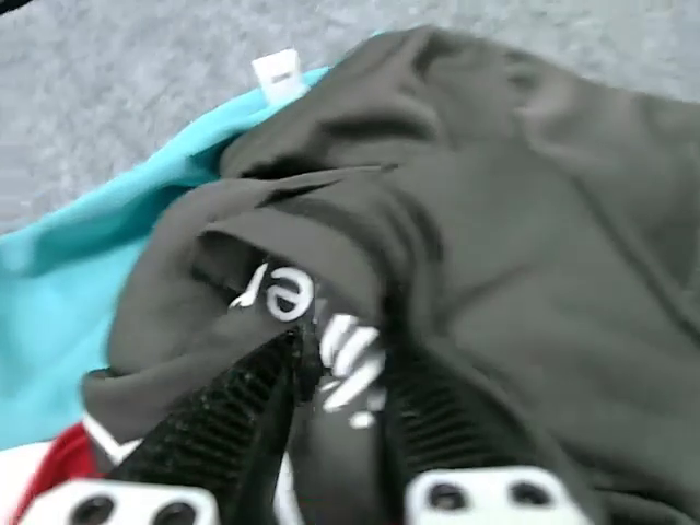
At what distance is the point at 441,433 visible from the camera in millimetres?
89

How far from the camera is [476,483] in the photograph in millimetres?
76

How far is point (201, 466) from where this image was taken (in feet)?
0.283

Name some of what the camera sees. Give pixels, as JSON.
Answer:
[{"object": "dark shirt", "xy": [524, 219]}]

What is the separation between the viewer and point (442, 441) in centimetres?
8.8

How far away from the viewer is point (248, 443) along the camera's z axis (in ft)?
0.305

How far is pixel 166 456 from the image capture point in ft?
0.284

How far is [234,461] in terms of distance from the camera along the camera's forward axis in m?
0.088

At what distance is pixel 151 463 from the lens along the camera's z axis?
0.276 feet
